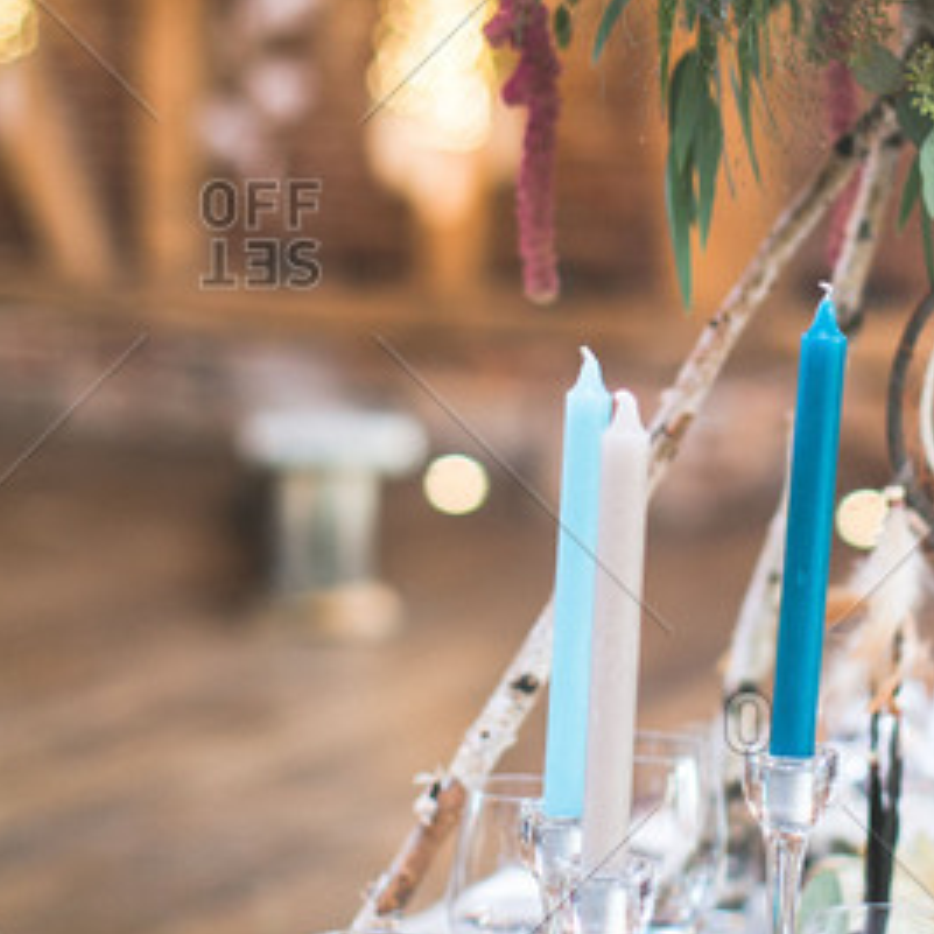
Side to side, the width of the light blue candle located at (x=575, y=589) is about 0.02 meters.
Relative to the camera, the glass candlestick holder located at (x=788, y=855) sits at a depth of 1.72 meters.
In real life, the white candle located at (x=617, y=638) is about 0.23 meters long.
Measured end to end, the light blue candle located at (x=575, y=589) is approximately 0.23 meters.
The width of the teal taper candle located at (x=809, y=536) is 0.02 meters.
Measured across, the white candle located at (x=617, y=638) comes to 0.02 meters.
A ruler laid along the teal taper candle located at (x=809, y=536) would read about 0.22 meters.
